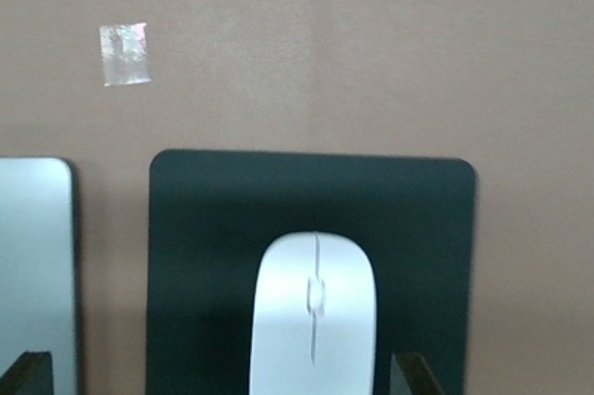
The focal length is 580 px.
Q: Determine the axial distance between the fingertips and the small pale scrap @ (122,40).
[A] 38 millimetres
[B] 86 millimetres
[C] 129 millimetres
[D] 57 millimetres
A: C
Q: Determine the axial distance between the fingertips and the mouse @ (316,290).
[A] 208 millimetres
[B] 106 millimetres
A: B
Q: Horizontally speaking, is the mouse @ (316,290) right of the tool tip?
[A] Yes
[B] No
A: A
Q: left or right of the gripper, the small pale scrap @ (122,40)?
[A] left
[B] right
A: A
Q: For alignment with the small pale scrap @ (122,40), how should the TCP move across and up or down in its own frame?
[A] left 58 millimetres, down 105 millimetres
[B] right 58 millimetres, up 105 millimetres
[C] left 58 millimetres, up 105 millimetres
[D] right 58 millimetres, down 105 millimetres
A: C
